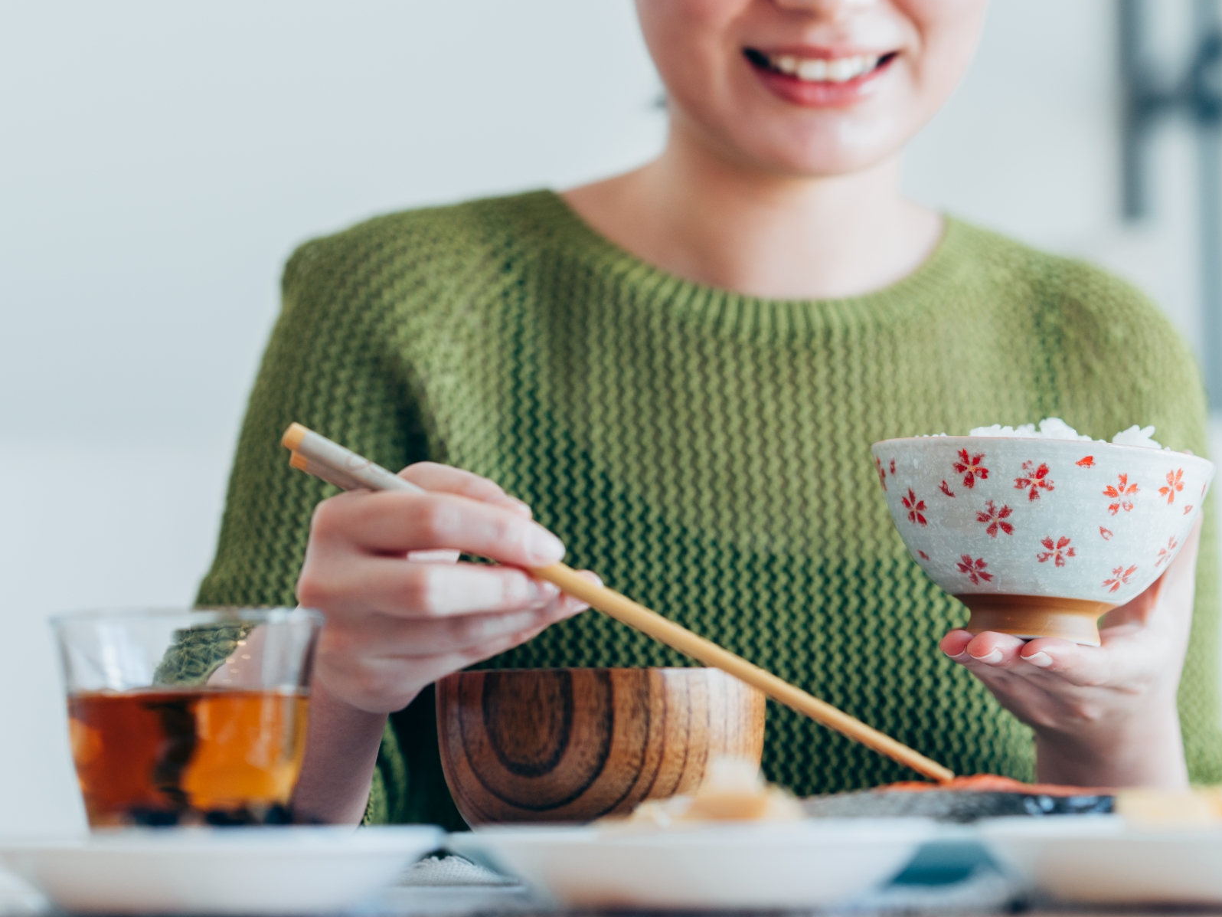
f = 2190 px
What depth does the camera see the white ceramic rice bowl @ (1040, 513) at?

29.0 in

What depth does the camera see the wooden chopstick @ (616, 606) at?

28.1 in

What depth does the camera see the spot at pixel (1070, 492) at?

28.9 in

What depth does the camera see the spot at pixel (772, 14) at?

40.6 in

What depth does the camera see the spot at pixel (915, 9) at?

41.4 in

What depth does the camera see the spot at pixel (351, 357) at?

43.1 in

